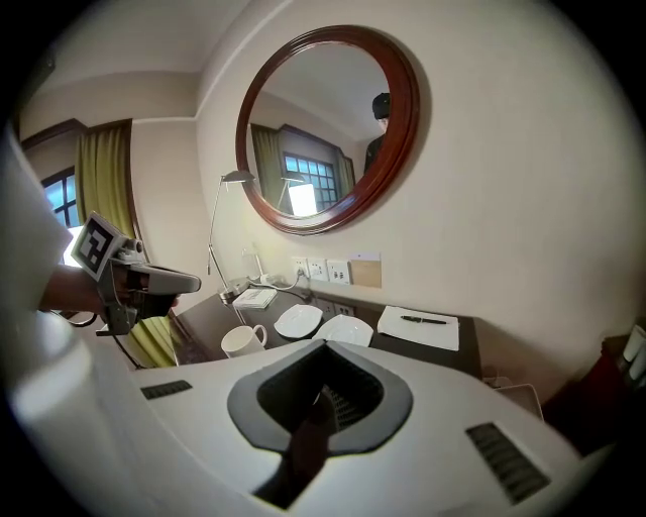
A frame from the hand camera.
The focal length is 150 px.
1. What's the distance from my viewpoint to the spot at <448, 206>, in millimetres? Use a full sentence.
In camera coordinates, the spot at <448, 206> has a depth of 286 mm.
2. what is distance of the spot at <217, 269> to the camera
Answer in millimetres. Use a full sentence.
The spot at <217, 269> sits 727 mm from the camera.
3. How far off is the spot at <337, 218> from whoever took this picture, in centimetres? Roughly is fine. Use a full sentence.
Relative to the camera, the spot at <337, 218> sits at a depth of 45 cm.
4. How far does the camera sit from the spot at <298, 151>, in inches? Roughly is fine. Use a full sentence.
The camera sees the spot at <298, 151> at a depth of 17 in.
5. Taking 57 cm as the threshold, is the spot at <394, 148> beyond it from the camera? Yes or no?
no
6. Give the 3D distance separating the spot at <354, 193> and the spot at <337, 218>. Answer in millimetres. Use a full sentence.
The distance of the spot at <354, 193> from the spot at <337, 218> is about 91 mm.
